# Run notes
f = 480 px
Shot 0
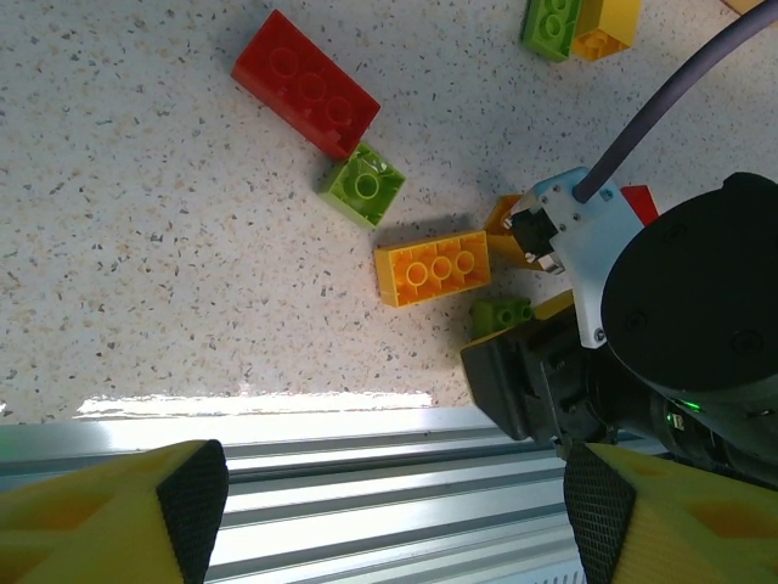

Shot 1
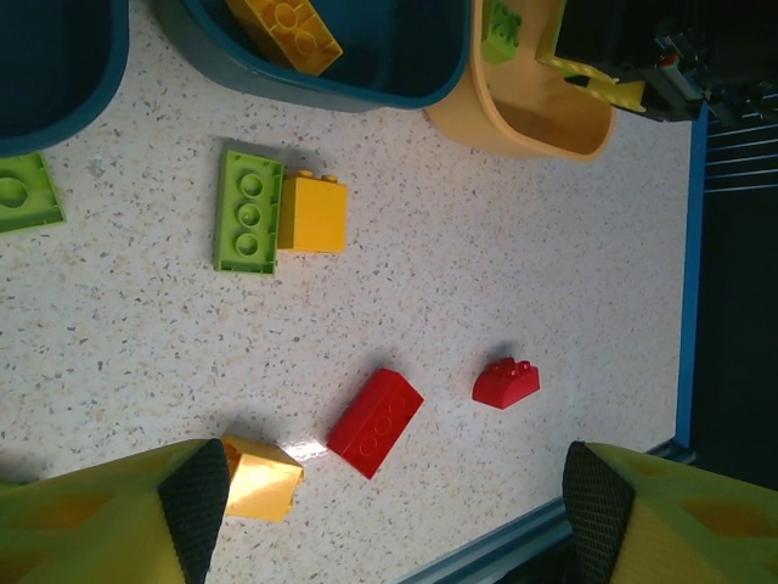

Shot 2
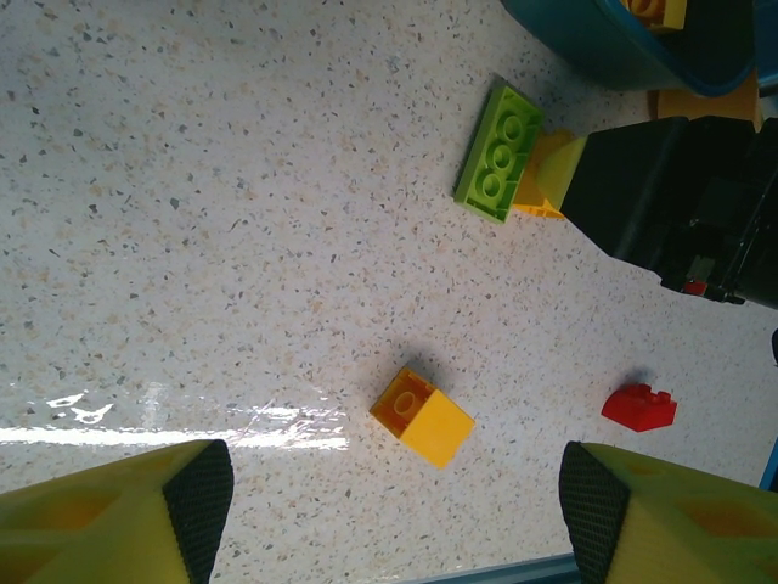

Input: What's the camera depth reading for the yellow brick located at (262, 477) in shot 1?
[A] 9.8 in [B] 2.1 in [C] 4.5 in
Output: A
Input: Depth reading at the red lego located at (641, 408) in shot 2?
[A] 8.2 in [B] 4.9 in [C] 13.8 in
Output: C
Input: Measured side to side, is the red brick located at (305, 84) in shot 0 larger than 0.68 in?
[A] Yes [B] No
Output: A
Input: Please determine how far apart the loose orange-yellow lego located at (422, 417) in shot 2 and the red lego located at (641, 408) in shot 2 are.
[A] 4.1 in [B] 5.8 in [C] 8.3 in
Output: C
